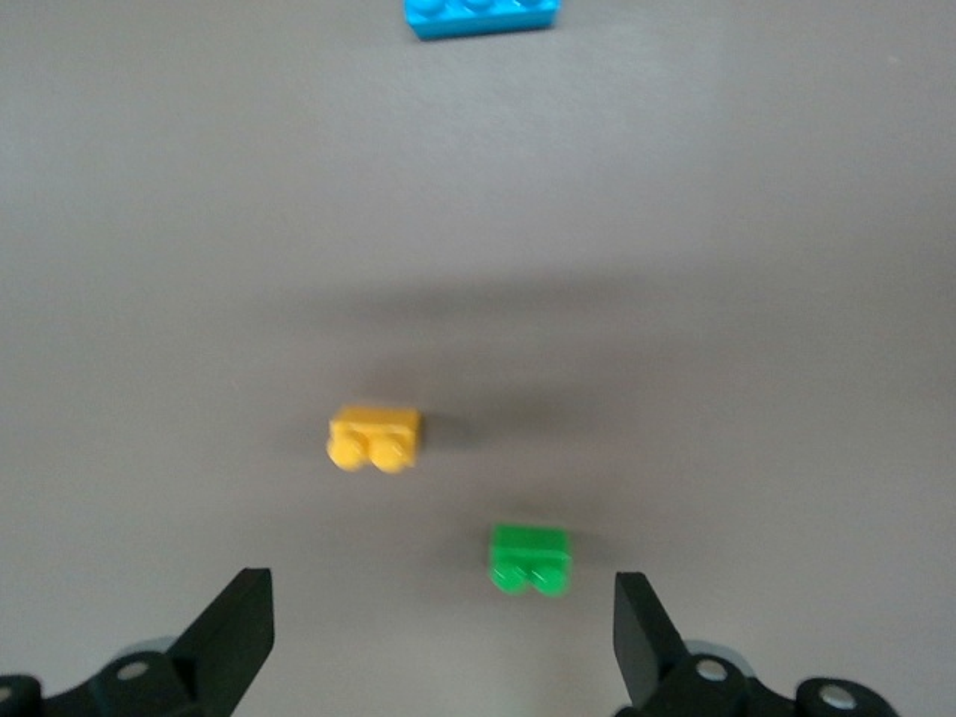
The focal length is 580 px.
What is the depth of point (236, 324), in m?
0.46
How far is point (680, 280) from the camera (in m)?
0.43
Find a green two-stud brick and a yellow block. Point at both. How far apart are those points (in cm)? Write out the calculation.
Green two-stud brick: at (529, 556), depth ≈ 47.2 cm
Yellow block: at (366, 433), depth ≈ 44.5 cm
Difference in the image plane ≈ 16.4 cm
Depth difference = 47.2 − 44.5 = 2.7 cm
Distance = √(difference in the image plane² + depth difference²) = √(16.4² + 2.7²) = 16.6 cm
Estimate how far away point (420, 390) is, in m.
0.47
